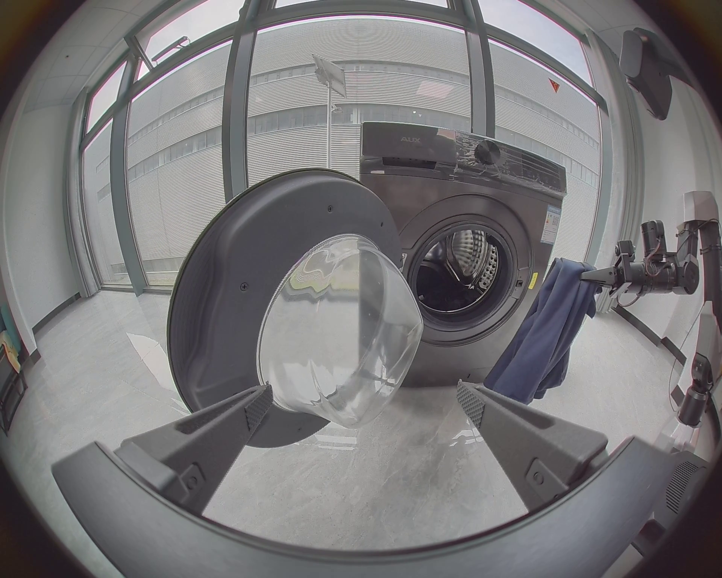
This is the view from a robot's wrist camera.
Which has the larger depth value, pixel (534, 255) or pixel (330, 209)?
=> My answer is pixel (534, 255).
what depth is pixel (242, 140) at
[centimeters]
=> Somewhere near 89.7 cm.
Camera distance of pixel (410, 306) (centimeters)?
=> I'd estimate 33.5 cm.
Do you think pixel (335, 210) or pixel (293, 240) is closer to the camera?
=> Pixel (293, 240) is closer to the camera.
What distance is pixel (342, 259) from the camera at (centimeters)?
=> Roughly 24.0 cm.
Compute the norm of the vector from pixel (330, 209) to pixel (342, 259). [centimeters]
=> roughly 6.2 cm
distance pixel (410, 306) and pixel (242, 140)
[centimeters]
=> Around 135.2 cm, point to point.
